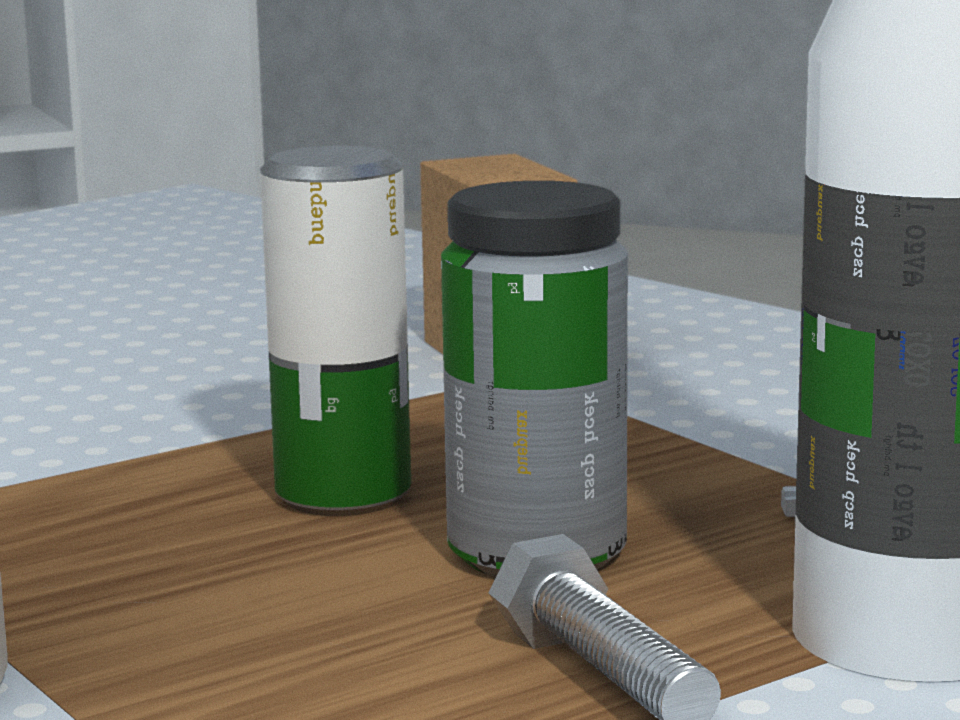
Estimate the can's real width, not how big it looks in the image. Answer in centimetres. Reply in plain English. Probably around 5.2 centimeters.
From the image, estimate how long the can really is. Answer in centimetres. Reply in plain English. I'd put the can at 13.9 centimeters.
